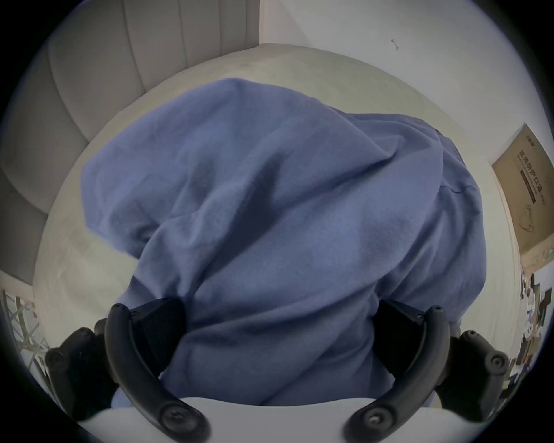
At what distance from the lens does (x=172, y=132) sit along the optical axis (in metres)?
0.079

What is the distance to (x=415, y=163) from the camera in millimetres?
71

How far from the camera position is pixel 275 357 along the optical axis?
0.170 feet

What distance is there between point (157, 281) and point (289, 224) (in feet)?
0.244

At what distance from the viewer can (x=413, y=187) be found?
6.5cm

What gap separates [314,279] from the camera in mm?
63

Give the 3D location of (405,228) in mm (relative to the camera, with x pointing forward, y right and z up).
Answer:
(59, 57, -3)

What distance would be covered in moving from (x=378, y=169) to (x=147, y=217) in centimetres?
13.6

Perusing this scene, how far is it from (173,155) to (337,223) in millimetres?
98

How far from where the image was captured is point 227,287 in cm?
6.6

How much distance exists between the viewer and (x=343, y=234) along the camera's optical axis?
0.210 feet

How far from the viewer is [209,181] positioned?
0.252ft

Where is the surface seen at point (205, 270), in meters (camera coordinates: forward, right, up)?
(0.070, -0.034, -0.023)

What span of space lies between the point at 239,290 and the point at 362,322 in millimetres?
62

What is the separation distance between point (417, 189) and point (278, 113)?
8.2cm

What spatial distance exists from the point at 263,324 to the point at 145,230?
0.088 m

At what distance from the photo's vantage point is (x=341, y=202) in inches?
2.66

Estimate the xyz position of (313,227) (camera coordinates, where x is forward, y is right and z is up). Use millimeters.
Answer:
(68, 15, -2)
